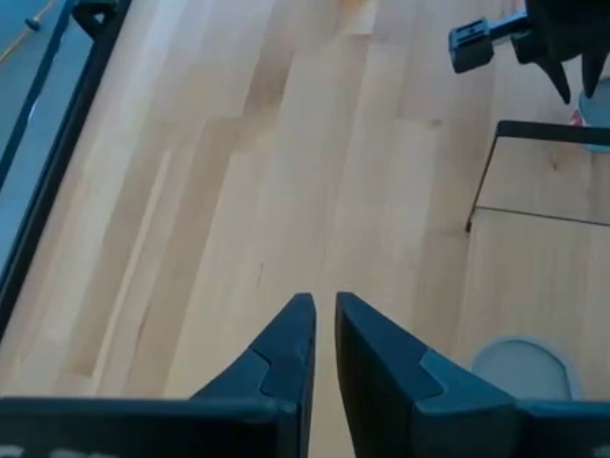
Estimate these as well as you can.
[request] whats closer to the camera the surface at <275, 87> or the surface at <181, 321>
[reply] The surface at <181, 321>
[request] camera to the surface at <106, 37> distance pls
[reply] 63.8 cm
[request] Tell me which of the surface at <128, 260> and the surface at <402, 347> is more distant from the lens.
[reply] The surface at <128, 260>
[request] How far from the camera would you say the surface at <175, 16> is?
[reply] 63.4 cm
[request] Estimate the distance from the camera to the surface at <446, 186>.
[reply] 45.8 cm
